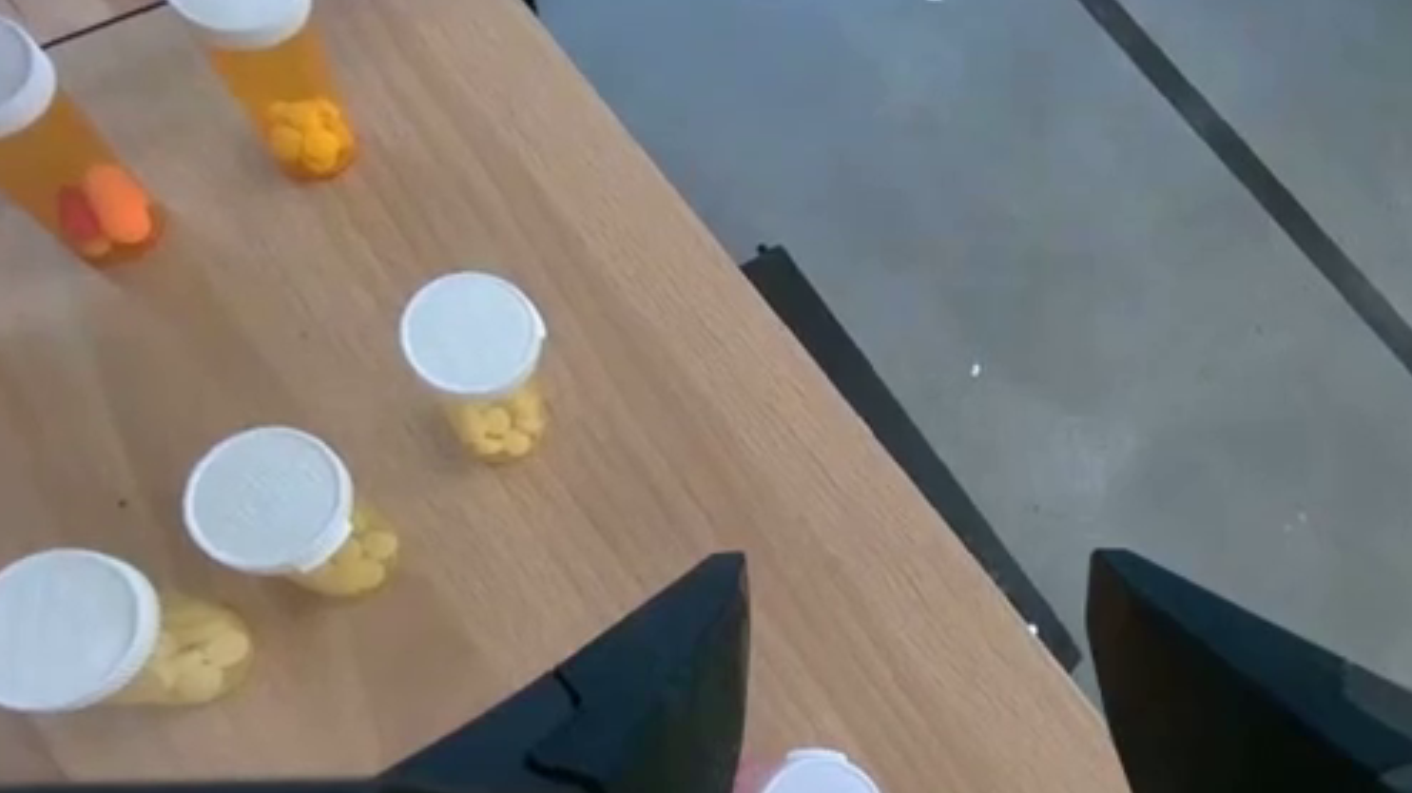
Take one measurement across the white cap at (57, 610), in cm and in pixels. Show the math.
True span ≈ 2.6 cm
Opposite edges: (57, 551), (57, 711)
Apparent span = 711 − 551 = 160 px
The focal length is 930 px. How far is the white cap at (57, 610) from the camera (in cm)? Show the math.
Depth = focal length × true span / apparent span = 930 × 2.6 / 160 = 15.1 cm
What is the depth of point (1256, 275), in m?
1.60
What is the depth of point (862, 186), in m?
1.46
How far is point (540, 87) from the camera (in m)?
0.27
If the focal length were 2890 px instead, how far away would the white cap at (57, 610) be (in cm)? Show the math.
Depth = focal length × true span / apparent span = 2890 × 2.6 / 160 = 47.0 cm
